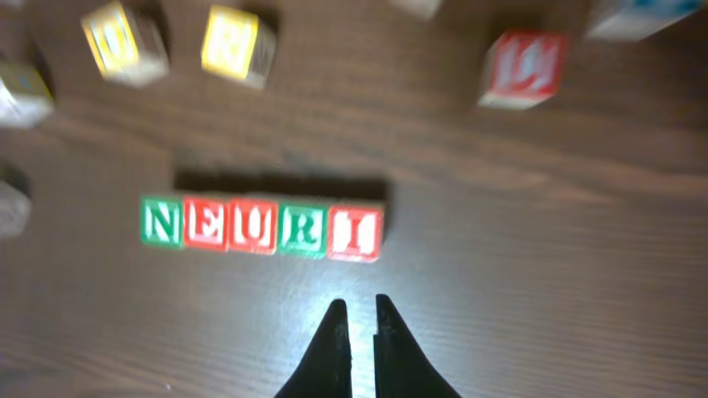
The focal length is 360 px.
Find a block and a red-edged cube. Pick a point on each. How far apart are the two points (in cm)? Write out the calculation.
Block: pixel (239, 39), depth ~ 20.3 cm
Red-edged cube: pixel (355, 236), depth ~ 20.4 cm
Gap in the image plane ~ 13.0 cm
Depth gap = 20.4 - 20.3 = 0.1 cm
Straight-line distance = sqrt(gap in the image plane**2 + depth gap**2) = sqrt(13.0**2 + 0.1**2) = 13.0 cm
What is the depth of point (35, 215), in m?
0.27
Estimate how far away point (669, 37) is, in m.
0.19
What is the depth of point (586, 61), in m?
0.20
